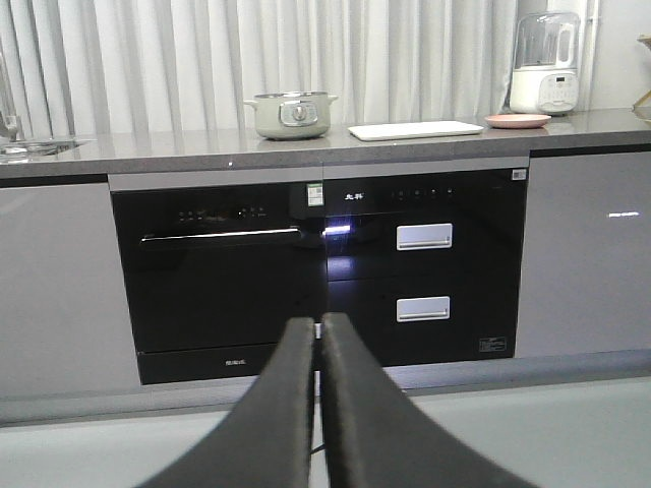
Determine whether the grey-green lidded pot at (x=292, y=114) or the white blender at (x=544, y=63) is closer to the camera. The grey-green lidded pot
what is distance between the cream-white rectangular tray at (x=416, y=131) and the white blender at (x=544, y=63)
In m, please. 0.70 metres
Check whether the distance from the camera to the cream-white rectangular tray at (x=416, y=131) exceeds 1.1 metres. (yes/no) Yes
